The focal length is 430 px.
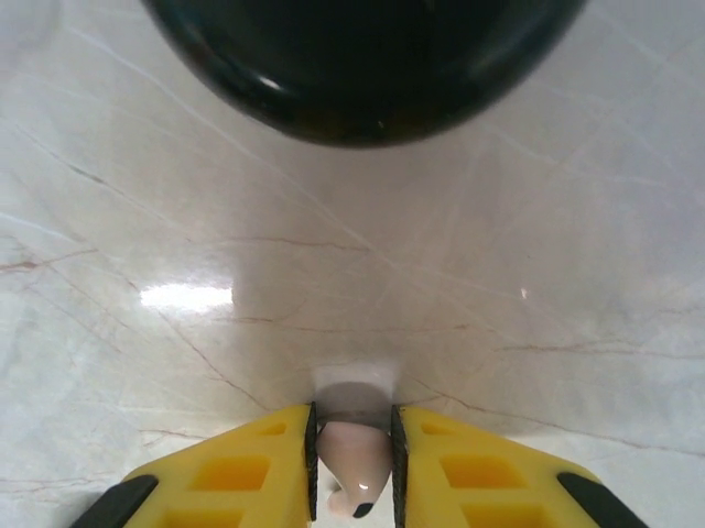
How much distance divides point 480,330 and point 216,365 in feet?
0.173

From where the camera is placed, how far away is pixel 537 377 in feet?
0.277

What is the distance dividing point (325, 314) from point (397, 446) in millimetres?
28

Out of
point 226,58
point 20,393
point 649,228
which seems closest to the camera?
point 226,58

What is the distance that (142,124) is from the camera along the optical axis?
2.58 inches

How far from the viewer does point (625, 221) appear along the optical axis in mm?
68

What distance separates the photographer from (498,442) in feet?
0.233

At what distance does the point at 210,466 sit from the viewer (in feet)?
0.223

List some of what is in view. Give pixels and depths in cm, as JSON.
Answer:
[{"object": "pale pink earbud", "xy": [353, 459], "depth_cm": 8.5}]

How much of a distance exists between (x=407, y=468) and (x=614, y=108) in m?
0.062

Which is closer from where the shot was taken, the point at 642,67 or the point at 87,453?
the point at 642,67

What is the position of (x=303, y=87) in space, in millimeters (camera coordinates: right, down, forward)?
(-5, -19, 45)

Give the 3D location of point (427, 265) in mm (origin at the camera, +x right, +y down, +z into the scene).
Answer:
(14, 0, 74)

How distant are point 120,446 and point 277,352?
0.165 feet

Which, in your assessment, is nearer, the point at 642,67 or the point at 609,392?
the point at 642,67

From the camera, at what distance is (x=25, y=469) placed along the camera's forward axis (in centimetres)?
10.8

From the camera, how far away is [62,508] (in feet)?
0.379

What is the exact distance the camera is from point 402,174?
6.7 cm
